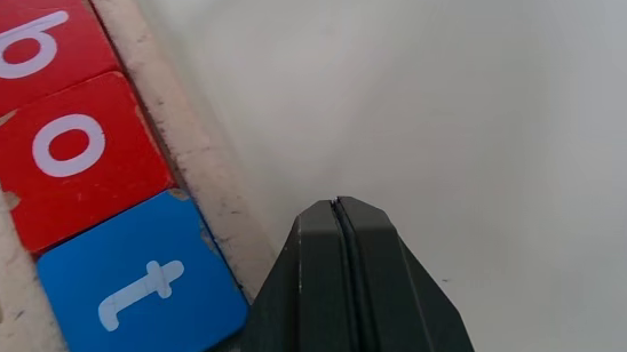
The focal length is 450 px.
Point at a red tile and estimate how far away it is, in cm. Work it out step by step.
Position in the image: (76, 157)
Edges: (4, 191), (146, 125)
Apparent size = sqrt((146 - 4)^2 + (191 - 125)^2) = 157 px
Actual size ≈ 3.1 cm
Distance from the camera = focal length * actual size / apparent size = 450 * 3.1 / 157 = 8.9 cm
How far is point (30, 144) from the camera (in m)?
0.09
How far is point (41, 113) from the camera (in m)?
0.10
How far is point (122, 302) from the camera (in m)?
0.08
